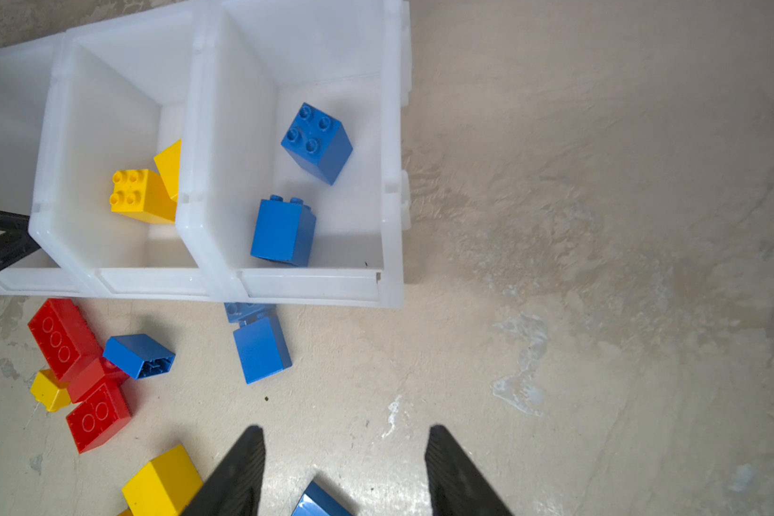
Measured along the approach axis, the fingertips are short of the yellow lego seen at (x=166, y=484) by 0.078 metres.
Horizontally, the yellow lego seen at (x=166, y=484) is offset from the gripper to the left.
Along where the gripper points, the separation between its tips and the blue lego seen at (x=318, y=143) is 0.160 metres.
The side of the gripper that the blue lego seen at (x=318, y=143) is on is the left.
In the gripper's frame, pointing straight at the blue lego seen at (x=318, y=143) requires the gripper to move up.
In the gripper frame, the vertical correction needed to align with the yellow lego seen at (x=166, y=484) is 0.146 metres down.
